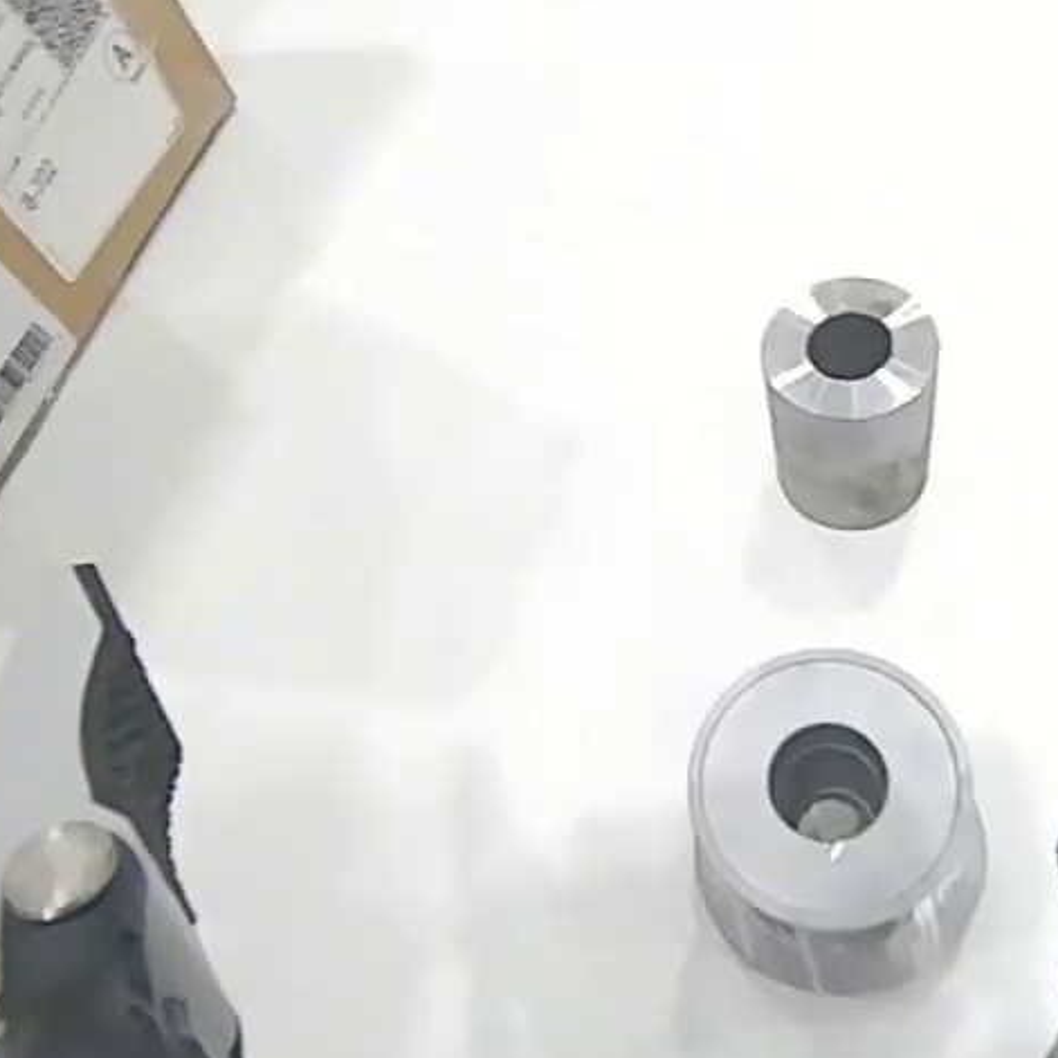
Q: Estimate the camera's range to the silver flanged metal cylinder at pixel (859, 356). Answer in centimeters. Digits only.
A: 24.7
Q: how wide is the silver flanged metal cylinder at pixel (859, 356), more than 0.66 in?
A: yes
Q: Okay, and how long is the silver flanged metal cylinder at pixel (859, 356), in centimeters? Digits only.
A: 6.1
